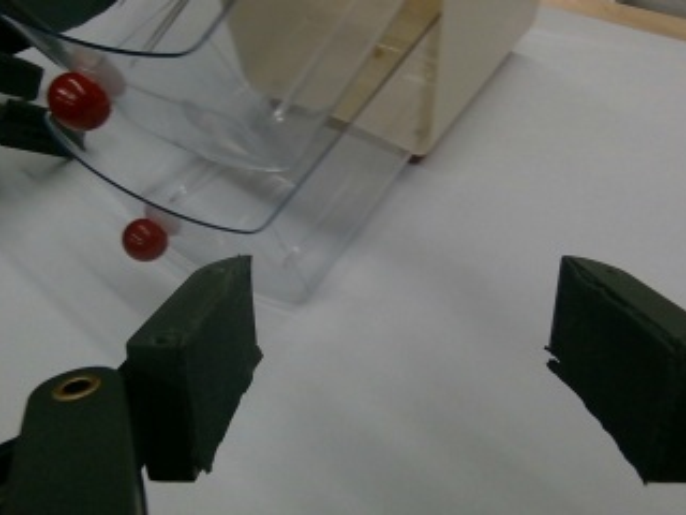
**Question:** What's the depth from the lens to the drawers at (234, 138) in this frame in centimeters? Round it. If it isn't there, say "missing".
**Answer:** 28 centimeters, roughly.

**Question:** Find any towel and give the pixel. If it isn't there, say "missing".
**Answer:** missing

